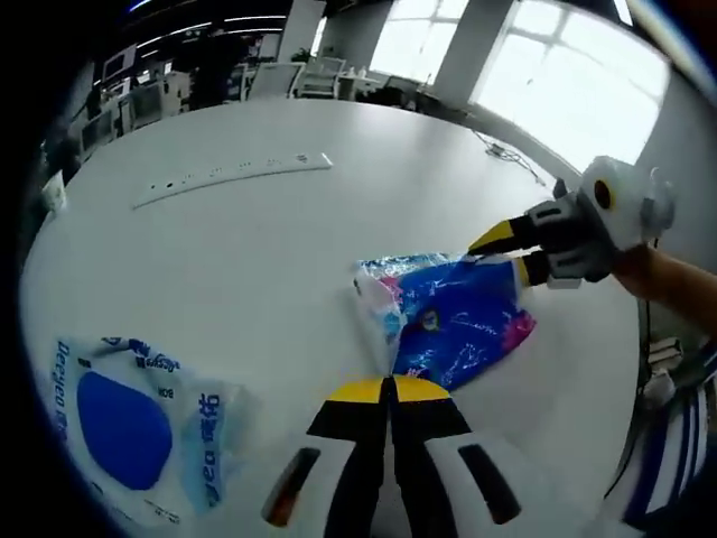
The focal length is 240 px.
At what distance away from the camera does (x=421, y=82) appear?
2318 mm

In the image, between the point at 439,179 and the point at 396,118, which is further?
the point at 396,118

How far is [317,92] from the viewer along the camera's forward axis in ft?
7.176

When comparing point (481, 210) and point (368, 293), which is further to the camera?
point (481, 210)

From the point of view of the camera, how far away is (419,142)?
1.653 feet

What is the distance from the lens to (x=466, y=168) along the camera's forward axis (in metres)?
0.476

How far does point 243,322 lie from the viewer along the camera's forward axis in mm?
140

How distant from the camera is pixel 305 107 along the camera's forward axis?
1.764 ft

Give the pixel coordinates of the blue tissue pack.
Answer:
[459,319]

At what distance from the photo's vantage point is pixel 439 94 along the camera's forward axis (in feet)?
7.136

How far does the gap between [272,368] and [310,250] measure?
105mm

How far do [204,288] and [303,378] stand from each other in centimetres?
10.2

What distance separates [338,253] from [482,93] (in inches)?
105.60

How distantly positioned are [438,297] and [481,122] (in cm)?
226.6

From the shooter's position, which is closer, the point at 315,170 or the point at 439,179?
the point at 315,170

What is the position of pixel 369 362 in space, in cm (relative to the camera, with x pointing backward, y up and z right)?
(-14.8, -5.7, -0.8)

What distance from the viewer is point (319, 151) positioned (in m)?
0.332

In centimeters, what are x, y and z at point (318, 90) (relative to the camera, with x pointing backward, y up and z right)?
(-217.7, 226.9, -76.5)
